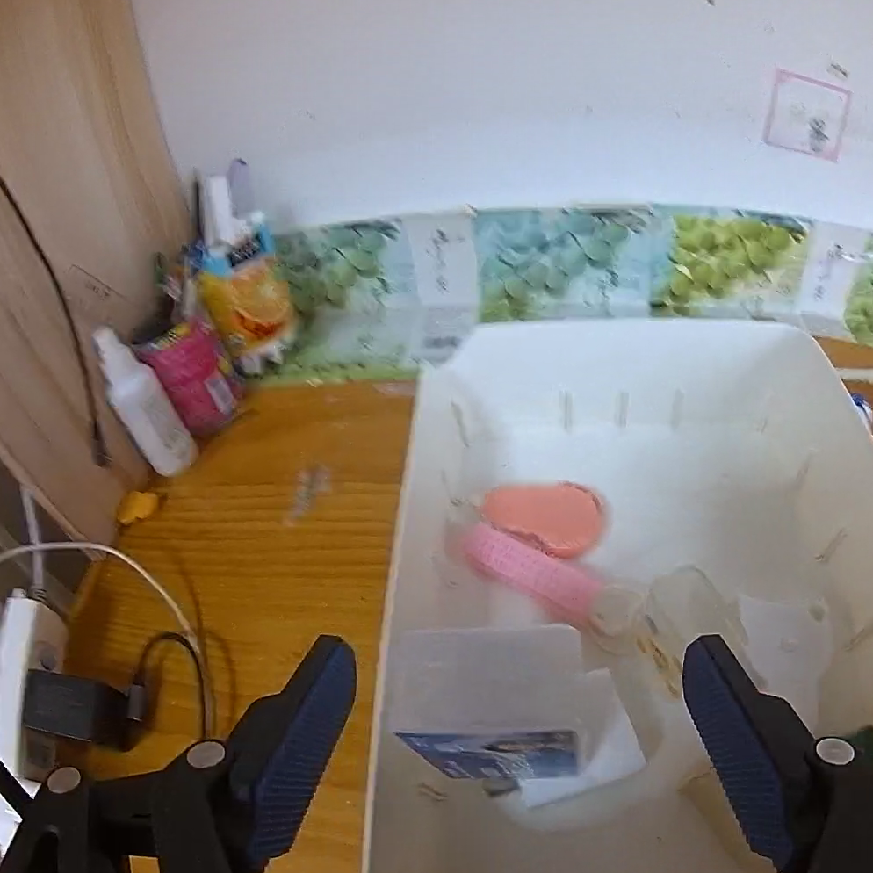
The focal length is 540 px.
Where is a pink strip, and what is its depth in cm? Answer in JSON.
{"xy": [534, 574], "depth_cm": 27.7}
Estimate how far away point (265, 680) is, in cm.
26.8
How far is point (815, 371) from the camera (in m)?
0.289
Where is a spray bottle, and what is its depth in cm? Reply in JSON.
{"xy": [145, 401], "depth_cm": 32.6}
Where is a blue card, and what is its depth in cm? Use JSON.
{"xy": [492, 748], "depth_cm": 17.0}
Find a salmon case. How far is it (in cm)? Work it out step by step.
Pixel: (548, 518)
Opposite edges: (500, 486), (600, 538)
Size in pixels = sqrt((600 - 500)**2 + (538 - 486)**2) = 113 px
Physical size ~ 6.7 cm
Depth = focal length * physical size / size in pixels = 540 * 6.7 / 113 = 32.0 cm
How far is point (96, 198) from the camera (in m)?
0.266
